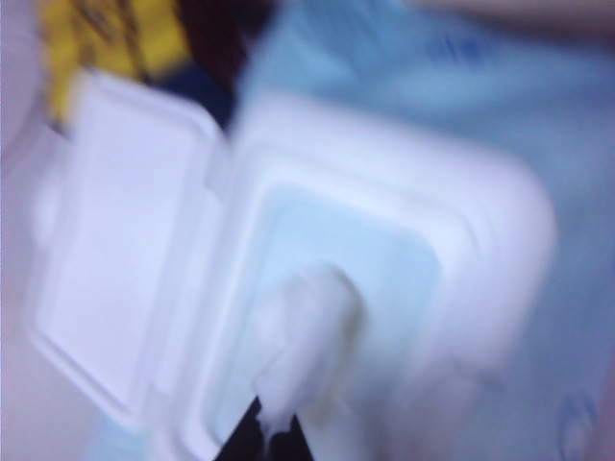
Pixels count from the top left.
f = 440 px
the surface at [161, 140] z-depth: 5 inches
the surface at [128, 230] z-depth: 5 inches
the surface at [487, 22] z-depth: 5 inches
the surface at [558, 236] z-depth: 4 inches
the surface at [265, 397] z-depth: 4 inches
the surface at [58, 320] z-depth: 6 inches
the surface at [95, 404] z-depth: 6 inches
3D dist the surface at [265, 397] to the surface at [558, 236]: 3 inches
